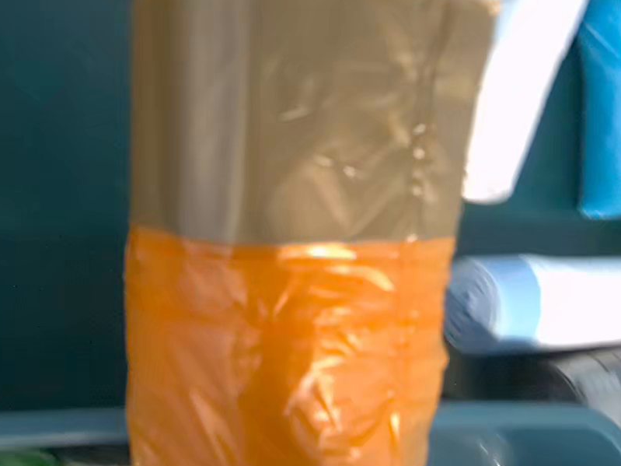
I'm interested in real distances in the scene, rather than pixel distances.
The straight-line distance between the spot at (514, 374) and the spot at (37, 217) is 10 in.
From the spot at (572, 147) to the spot at (503, 96) it is 4 in.
The camera sees the spot at (572, 147) at a depth of 13 in.
The spot at (37, 217) is at a depth of 8 in.
